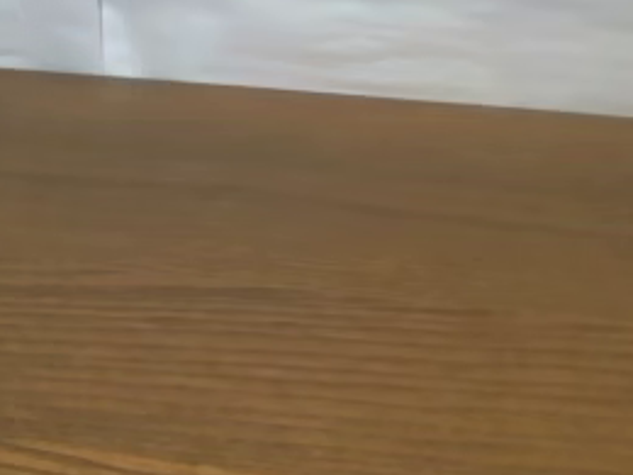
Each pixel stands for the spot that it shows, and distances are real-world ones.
Quick check: how far is the spot at pixel (64, 339) from the spot at pixel (383, 334)? Answer: 0.156 m.
What's the z-distance of the spot at pixel (383, 334) from the camera? Answer: 0.398 m.
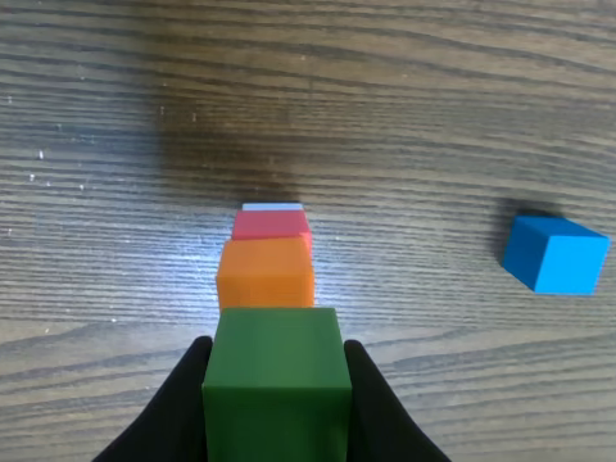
Quick check: how far is the spot at pixel (276, 49) from the spot at pixel (547, 203)? Answer: 0.138 m.
What's the z-distance of the spot at pixel (522, 311) from the camera? Answer: 0.216 m.
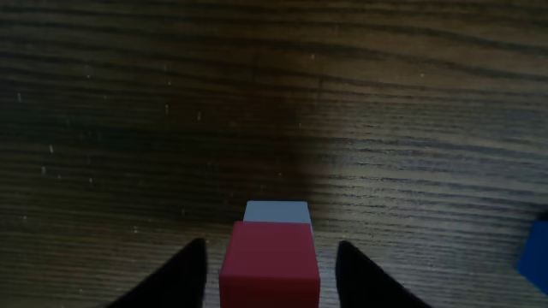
Quick check: how far is the spot at pixel (393, 143) from the spot at pixel (384, 204)? Answer: 0.027 m.
What's the z-distance of the spot at pixel (497, 152) from the camera? Answer: 0.111 m.
